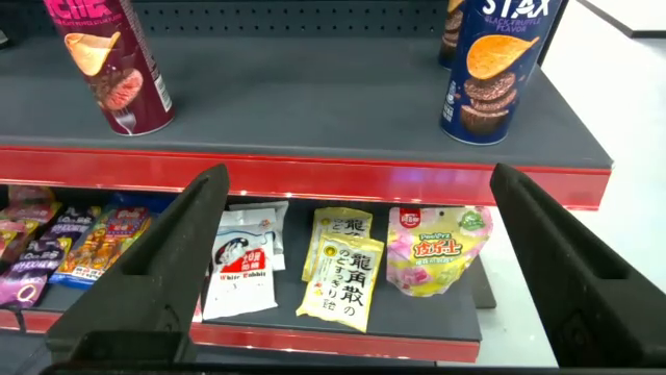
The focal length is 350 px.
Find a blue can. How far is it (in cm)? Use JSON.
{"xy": [505, 27], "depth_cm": 25.9}
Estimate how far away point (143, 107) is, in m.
0.33
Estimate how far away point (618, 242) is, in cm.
151.0
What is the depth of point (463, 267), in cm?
66.7
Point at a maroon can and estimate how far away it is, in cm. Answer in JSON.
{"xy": [98, 25], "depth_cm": 27.7}
